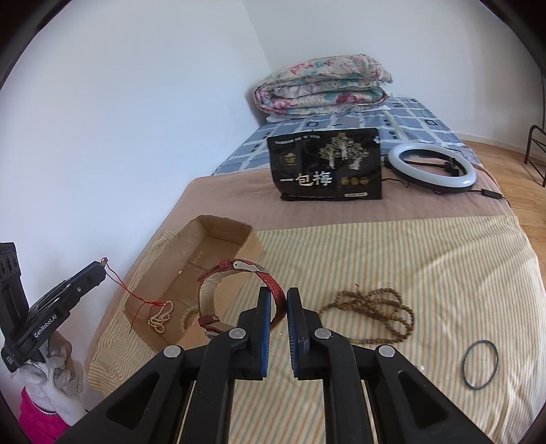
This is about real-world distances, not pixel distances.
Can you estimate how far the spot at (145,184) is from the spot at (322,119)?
85 cm

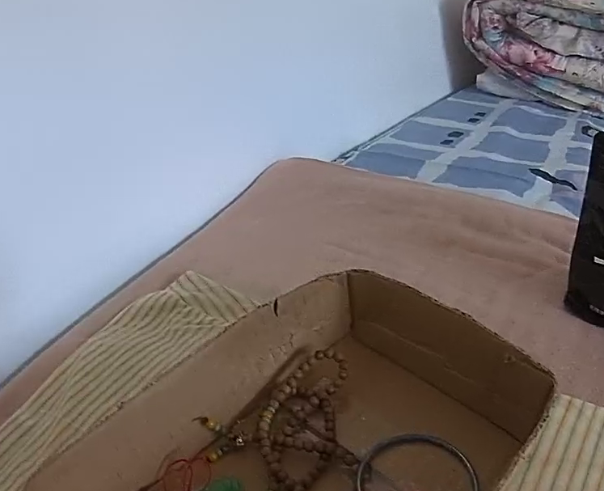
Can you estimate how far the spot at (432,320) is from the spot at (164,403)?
17 cm

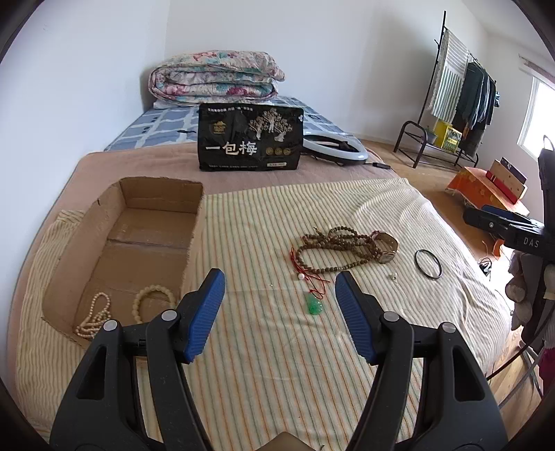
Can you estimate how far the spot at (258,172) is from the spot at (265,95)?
84 cm

